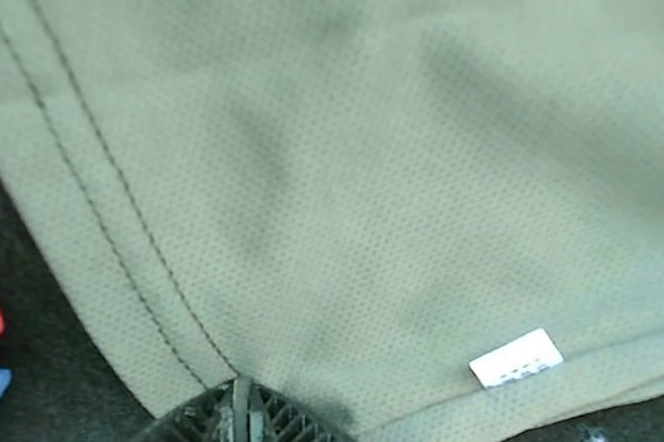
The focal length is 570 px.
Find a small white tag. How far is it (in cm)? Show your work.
Position in the image: (531, 353)
Edge pixels: (478, 378), (554, 343)
Size in pixels = √((554 - 478)² + (378 - 343)²) = 84 px
Physical size ≈ 2.2 cm
Distance = focal length · physical size / size in pixels = 570 · 2.2 / 84 = 14.9 cm
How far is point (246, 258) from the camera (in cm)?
14.1
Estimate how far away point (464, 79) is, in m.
0.136
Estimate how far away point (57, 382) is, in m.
0.135
